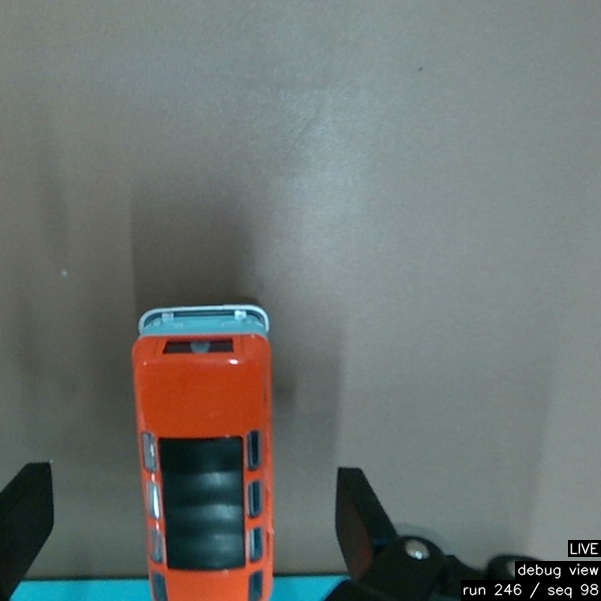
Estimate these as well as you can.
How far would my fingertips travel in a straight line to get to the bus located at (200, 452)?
1.3 cm
